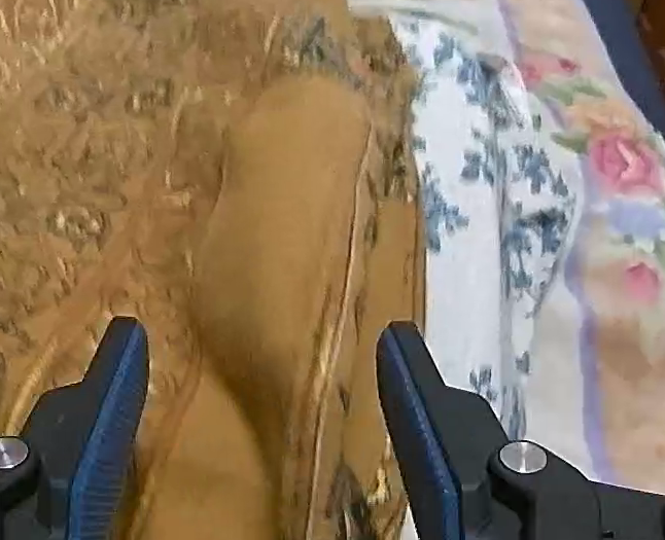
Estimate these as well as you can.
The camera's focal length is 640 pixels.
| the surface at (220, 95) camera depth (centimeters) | 23.5 |
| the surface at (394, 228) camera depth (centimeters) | 21.8 |
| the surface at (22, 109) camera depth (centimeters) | 24.4 |
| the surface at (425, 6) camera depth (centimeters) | 90.6 |
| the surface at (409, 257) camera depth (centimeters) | 21.5 |
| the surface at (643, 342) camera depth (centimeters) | 53.6 |
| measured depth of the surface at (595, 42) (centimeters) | 88.7 |
